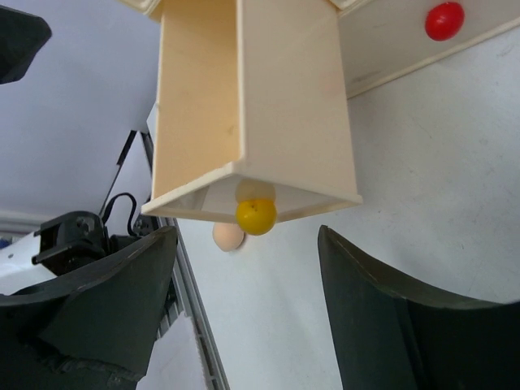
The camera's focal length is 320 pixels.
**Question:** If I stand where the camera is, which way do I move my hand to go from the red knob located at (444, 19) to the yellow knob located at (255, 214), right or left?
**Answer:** left

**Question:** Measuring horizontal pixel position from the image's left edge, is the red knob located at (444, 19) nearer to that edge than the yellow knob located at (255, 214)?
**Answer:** no

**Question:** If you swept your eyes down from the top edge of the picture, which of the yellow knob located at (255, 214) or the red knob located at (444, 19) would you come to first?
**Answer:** the red knob

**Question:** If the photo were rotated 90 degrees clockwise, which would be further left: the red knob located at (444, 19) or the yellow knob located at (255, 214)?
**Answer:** the yellow knob

